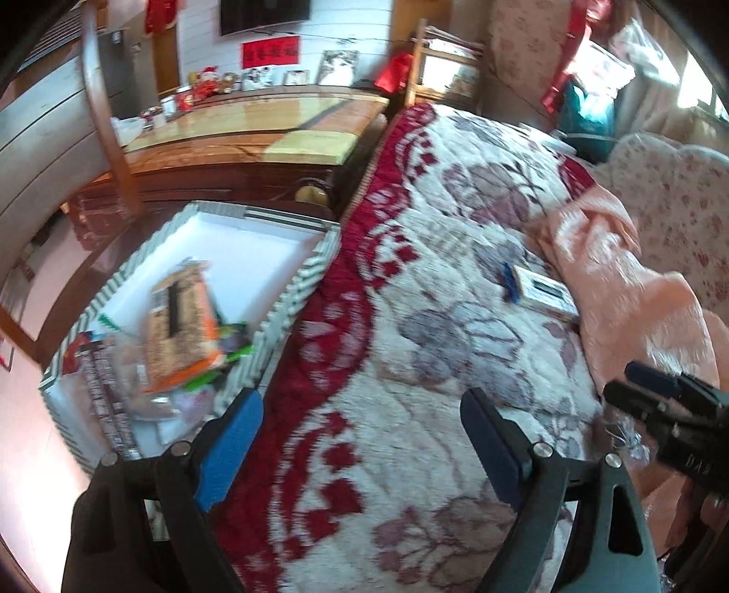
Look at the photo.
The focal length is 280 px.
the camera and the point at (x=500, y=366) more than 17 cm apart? Yes.
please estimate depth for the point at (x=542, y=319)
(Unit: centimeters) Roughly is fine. 29 cm.
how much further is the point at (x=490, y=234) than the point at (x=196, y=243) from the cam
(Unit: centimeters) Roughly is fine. 7 cm.
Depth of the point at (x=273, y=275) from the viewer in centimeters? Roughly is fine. 28 cm.
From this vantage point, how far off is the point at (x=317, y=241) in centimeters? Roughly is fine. 30 cm.
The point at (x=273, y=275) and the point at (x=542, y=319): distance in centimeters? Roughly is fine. 32 cm.
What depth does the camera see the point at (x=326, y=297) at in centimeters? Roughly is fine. 29 cm.
